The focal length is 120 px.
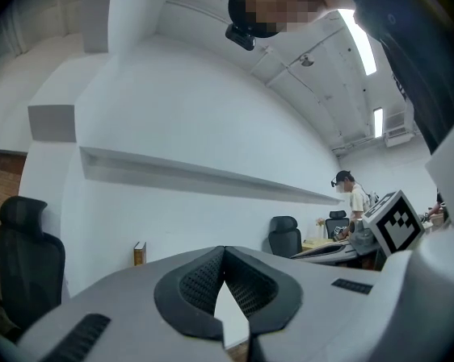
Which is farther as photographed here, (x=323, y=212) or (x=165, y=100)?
(x=323, y=212)

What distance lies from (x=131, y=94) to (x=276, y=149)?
4.452 ft

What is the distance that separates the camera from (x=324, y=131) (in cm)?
234.2

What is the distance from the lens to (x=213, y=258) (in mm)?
89

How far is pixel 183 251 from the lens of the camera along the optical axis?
2.343ft

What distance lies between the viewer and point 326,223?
1.898 metres

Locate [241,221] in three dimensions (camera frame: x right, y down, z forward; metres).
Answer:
(0.121, 0.343, 0.997)

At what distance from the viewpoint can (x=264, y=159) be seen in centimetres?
110.6

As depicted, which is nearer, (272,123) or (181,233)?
(181,233)

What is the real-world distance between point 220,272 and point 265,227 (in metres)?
1.171

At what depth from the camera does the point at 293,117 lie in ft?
5.789

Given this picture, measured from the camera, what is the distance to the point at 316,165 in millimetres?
1884

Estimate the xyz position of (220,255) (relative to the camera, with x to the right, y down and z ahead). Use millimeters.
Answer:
(-6, 65, 95)

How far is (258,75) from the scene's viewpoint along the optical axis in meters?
1.399

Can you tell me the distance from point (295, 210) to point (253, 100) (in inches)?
56.86

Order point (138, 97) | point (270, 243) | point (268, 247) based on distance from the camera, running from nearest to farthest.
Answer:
point (138, 97) < point (270, 243) < point (268, 247)

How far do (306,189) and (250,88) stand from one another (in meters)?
1.490

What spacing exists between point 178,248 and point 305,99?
2667 millimetres

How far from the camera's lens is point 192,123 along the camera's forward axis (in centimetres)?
77.4

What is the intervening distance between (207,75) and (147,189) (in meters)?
1.149

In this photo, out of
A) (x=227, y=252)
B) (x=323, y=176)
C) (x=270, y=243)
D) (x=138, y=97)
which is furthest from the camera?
(x=323, y=176)

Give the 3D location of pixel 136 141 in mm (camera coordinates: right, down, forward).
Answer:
(-495, -223, 560)

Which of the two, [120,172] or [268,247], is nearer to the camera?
[120,172]
